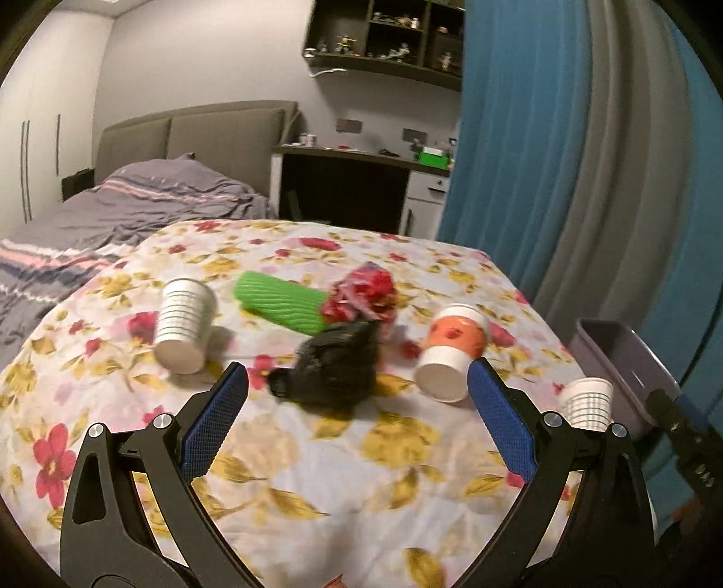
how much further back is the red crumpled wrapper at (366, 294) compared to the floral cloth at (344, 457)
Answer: 8.8 cm
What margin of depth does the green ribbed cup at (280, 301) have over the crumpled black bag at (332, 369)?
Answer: 10.9 cm
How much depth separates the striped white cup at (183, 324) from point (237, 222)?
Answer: 40.0 cm
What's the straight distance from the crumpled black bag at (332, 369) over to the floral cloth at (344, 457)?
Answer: 7.1 cm
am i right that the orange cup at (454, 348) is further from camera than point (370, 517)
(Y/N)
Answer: Y
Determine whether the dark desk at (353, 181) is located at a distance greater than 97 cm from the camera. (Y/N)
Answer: Y
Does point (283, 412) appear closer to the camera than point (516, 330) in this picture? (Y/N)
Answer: Y
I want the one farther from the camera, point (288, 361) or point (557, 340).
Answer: Point (557, 340)
